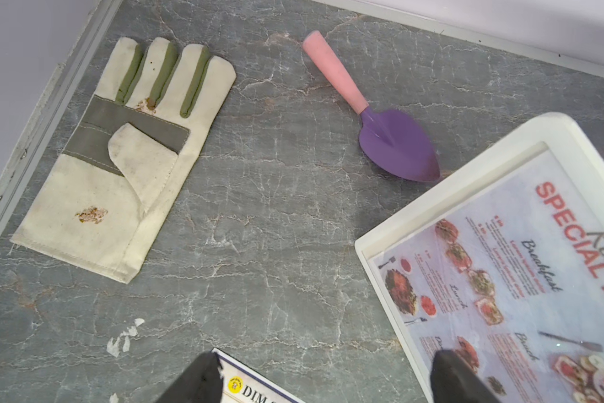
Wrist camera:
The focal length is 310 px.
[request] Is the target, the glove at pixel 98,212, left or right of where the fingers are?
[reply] Left.
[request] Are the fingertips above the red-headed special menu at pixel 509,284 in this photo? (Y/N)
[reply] N.
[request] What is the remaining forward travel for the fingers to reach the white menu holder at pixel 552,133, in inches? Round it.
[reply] Around 4 in.
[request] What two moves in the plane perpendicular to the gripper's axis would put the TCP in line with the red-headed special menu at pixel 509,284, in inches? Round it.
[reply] Right 5 in / down 2 in.
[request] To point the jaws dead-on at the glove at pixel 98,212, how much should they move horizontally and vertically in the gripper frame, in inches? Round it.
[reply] Left 9 in / down 3 in.
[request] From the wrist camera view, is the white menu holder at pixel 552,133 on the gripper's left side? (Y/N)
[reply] N.
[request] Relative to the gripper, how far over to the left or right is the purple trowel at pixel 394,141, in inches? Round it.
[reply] Right 3 in.
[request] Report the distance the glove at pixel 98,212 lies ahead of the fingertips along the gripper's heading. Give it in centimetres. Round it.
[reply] Around 22 cm.
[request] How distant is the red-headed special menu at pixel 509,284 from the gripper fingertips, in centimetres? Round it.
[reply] Around 16 cm.
